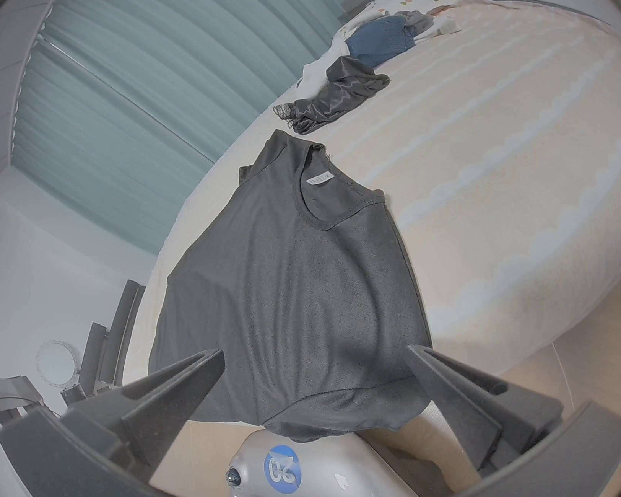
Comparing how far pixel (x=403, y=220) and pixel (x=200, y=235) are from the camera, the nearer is pixel (x=403, y=220).
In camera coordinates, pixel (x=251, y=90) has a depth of 123.7 cm.
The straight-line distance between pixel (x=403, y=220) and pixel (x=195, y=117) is 182.8 cm.
